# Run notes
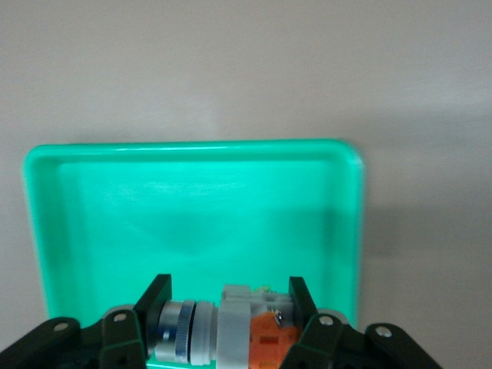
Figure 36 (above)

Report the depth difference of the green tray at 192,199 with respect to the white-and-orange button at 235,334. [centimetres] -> 19.0
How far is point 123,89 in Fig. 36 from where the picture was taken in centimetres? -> 29.8
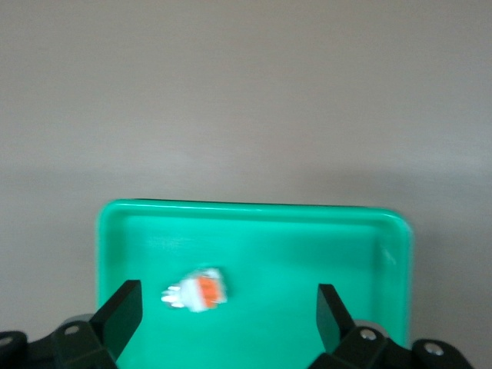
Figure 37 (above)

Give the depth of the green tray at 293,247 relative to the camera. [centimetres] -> 33.4
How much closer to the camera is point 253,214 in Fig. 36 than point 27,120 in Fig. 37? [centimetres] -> 6.0
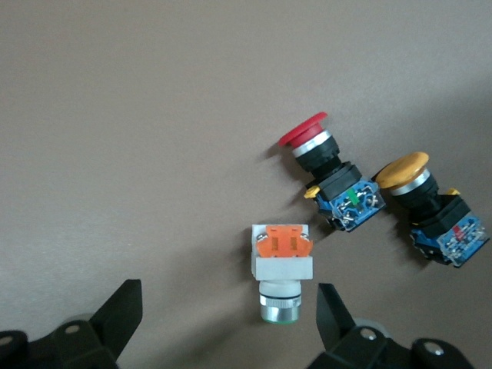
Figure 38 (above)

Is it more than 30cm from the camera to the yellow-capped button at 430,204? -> No.
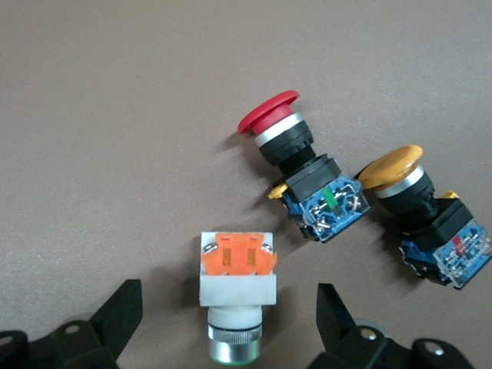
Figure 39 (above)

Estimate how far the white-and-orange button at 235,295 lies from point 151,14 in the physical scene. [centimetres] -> 16.9
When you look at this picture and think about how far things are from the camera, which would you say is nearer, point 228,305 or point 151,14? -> point 228,305
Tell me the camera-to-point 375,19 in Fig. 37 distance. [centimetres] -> 31.4
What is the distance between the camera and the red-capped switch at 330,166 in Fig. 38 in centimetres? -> 19.6
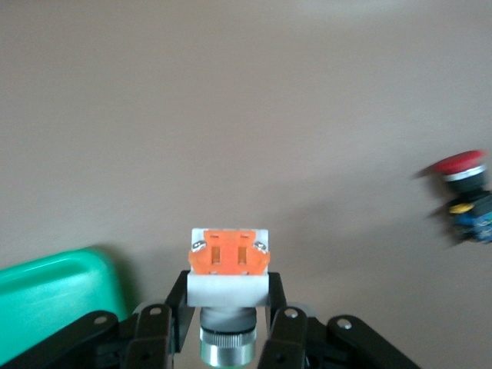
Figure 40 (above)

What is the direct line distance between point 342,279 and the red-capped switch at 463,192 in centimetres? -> 13.2
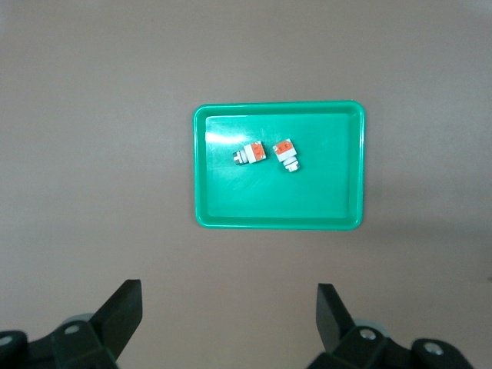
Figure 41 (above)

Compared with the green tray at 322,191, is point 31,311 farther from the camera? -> Yes.
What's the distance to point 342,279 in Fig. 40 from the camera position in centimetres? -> 27.3
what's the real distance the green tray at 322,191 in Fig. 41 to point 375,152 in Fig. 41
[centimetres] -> 12.8
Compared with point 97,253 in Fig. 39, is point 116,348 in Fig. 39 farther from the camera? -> No.
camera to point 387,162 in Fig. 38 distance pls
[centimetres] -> 22.7
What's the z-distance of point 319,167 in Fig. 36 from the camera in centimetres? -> 28.3
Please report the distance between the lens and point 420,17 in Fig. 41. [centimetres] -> 56.1
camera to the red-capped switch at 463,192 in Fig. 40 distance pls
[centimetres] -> 26.3
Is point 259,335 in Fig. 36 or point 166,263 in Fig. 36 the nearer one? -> point 259,335 in Fig. 36
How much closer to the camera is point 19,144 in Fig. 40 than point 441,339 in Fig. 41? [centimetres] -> 34.8
